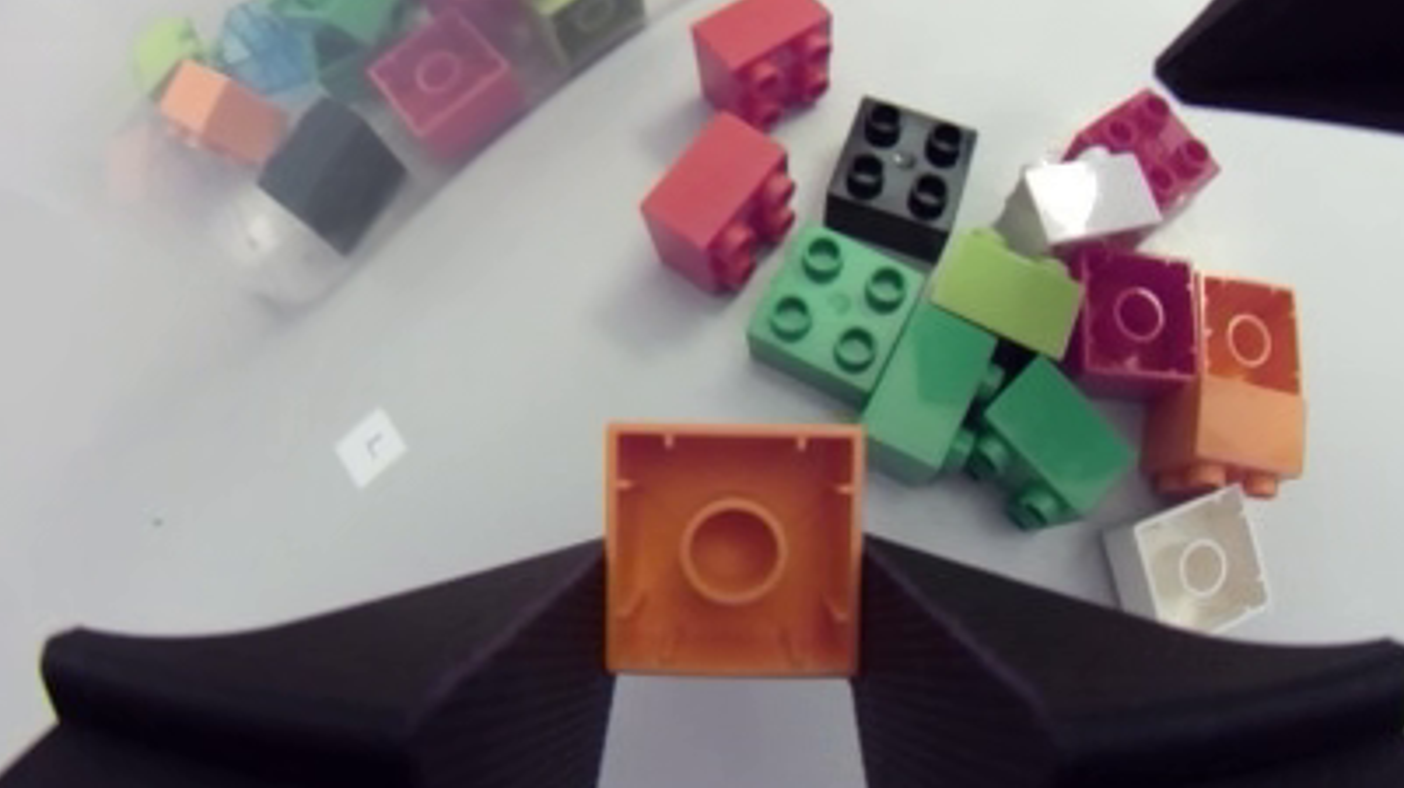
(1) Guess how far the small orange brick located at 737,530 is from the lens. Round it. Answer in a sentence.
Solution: The camera is separated from the small orange brick located at 737,530 by 10 centimetres.
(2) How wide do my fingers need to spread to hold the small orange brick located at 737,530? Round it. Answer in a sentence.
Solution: Width-wise, the small orange brick located at 737,530 comes in at 3 centimetres.
